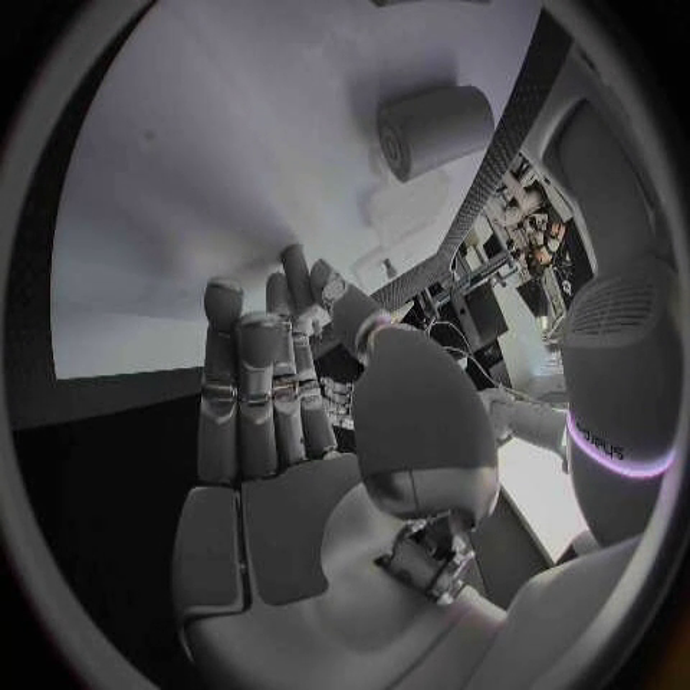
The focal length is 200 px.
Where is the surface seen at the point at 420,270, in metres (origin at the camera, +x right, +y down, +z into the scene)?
(0.182, -0.131, 0.402)

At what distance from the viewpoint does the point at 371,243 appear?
7.40 inches

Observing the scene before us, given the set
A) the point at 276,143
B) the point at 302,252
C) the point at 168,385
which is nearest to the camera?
the point at 276,143

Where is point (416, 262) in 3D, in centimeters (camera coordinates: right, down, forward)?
(13.7, -11.7, 31.9)

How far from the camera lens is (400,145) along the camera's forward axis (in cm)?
6.6

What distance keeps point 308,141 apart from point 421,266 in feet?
1.19

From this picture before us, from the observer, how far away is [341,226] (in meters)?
0.14

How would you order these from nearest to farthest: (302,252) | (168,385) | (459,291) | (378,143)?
(378,143), (302,252), (168,385), (459,291)

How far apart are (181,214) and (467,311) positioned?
1319 millimetres

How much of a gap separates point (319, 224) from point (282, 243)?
1.14 inches

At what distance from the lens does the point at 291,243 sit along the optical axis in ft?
0.43

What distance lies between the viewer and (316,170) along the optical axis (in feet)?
0.29

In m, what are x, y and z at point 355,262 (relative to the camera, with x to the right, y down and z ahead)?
(0.018, -0.073, 0.208)

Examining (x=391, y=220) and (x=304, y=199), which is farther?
(x=391, y=220)

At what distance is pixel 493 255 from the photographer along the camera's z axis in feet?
3.48

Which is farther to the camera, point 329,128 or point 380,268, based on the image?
point 380,268

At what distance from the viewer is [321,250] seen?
0.521 ft

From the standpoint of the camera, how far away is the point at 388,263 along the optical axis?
0.24m

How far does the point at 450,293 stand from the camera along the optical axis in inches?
42.40

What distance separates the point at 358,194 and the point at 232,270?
0.321ft

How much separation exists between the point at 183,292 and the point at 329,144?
4.60 inches

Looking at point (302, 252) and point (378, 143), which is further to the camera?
point (302, 252)
